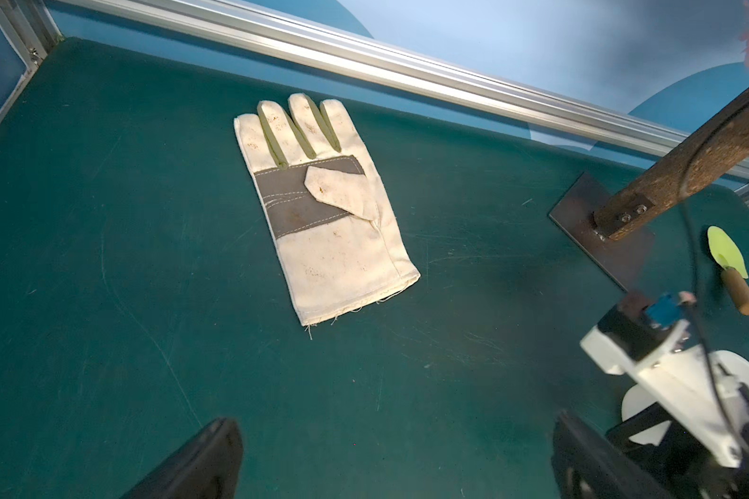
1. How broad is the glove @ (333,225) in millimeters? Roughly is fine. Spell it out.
one hundred twenty-seven millimetres
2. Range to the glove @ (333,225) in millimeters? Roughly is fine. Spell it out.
three hundred twenty-three millimetres
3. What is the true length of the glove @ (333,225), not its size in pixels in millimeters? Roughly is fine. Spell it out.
two hundred twenty-one millimetres
